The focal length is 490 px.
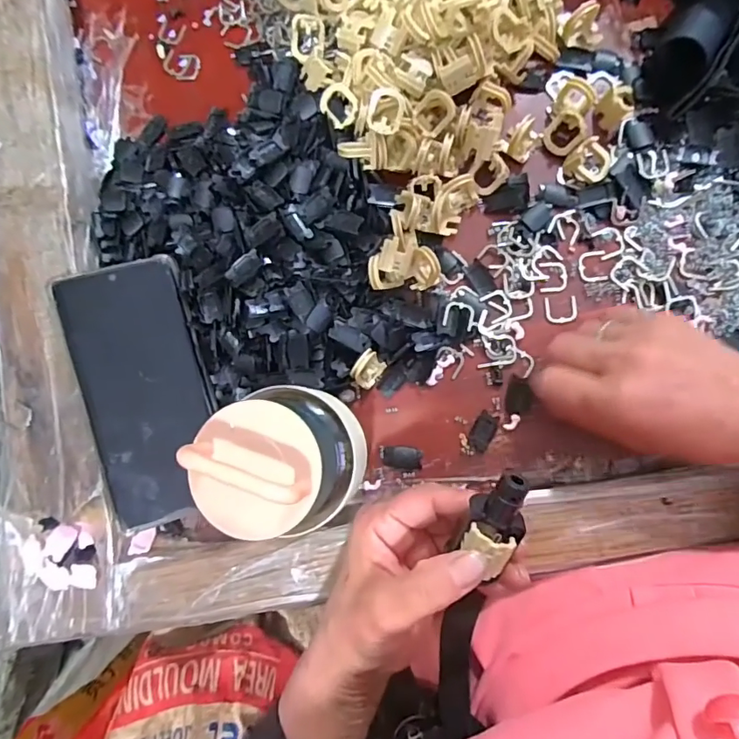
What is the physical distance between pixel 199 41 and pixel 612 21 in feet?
0.931

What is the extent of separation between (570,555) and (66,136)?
1.366ft

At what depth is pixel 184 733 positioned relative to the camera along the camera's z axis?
0.609 metres

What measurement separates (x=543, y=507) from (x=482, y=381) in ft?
0.272

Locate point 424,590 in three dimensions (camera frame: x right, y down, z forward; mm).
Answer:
(23, 93, 205)

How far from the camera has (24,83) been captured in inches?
12.75

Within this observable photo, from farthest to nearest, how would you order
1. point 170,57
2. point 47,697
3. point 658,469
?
point 47,697 > point 170,57 > point 658,469

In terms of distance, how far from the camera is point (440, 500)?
23.9cm

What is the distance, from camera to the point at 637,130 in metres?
0.303

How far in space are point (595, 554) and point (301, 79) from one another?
1.121ft

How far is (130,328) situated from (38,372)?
0.071 metres

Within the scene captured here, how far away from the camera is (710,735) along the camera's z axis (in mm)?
138

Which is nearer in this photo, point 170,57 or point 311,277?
point 311,277

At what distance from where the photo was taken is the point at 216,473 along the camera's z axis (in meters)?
0.187

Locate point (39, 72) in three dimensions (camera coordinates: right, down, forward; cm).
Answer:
(-21.9, -19.7, 32.3)

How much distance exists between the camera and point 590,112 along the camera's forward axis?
12.25 inches

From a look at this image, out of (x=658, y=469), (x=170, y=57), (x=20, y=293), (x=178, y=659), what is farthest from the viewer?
(x=178, y=659)

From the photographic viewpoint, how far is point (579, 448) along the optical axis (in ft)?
0.975

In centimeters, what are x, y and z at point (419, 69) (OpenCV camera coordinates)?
(3.1, -18.2, 29.5)

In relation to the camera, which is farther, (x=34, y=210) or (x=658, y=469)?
(x=34, y=210)

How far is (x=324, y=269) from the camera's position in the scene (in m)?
0.298

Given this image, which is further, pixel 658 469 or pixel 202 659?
pixel 202 659

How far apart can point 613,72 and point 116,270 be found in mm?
343
